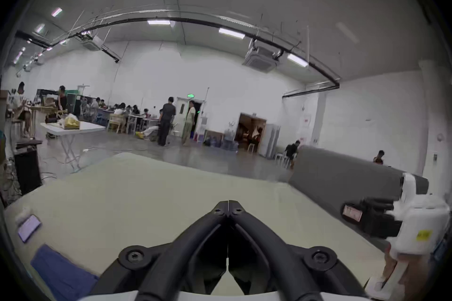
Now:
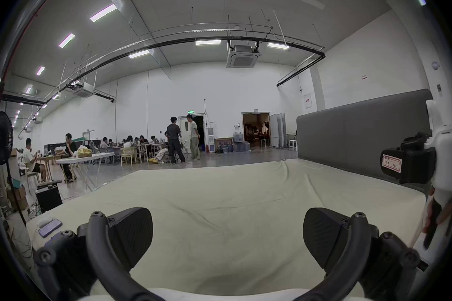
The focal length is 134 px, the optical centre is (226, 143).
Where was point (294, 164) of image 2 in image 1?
[285, 192]
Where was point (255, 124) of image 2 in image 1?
[247, 125]
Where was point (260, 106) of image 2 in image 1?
[258, 110]
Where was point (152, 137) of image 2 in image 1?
[145, 110]
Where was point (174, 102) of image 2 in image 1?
[177, 81]
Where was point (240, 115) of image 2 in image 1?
[238, 114]
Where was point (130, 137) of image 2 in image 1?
[123, 104]
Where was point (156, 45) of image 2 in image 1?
[180, 19]
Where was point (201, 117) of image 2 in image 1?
[199, 104]
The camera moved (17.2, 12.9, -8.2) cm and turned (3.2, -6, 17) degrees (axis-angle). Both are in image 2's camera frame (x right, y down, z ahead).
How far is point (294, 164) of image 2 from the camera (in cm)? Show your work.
In image 1: (285, 192)
Lens distortion: too large to triangulate
Estimated depth: about 120.4 cm
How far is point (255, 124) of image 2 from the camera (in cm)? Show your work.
In image 1: (247, 125)
Lens distortion: small
With the camera's turn undone = (247, 125) rotated by (-3.2, 6, -17) degrees = (256, 125)
Shift in x = 256 - 255 = 1 px, too small to triangulate
Estimated depth: about 789.5 cm
